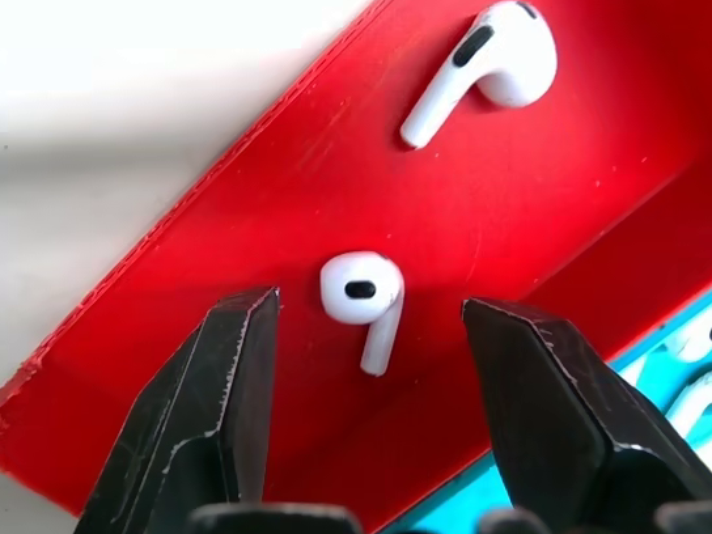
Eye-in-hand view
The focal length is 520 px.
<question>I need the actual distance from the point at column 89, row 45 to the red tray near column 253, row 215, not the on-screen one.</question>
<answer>About 4.2 cm.</answer>
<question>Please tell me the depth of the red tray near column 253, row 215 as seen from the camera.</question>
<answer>About 10.3 cm.</answer>
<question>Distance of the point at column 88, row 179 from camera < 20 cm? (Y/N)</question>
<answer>Y.</answer>
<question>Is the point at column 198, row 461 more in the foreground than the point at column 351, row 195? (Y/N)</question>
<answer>Y.</answer>
